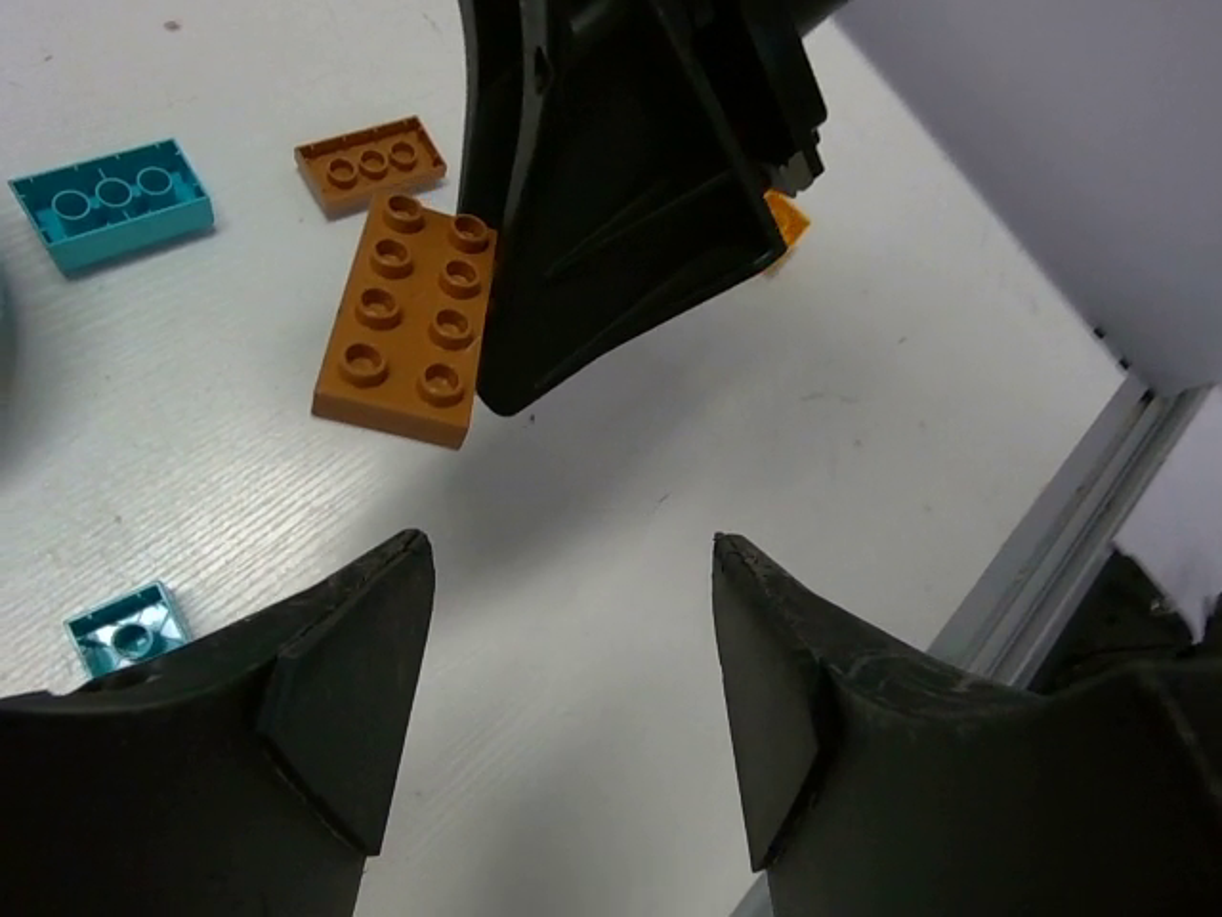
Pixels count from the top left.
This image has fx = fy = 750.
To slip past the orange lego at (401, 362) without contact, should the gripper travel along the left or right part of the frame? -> Right.
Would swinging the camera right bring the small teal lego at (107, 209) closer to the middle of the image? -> No.
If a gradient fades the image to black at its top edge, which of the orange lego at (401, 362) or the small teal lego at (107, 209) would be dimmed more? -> The small teal lego.
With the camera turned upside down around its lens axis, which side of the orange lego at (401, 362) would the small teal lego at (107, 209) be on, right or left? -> Right.
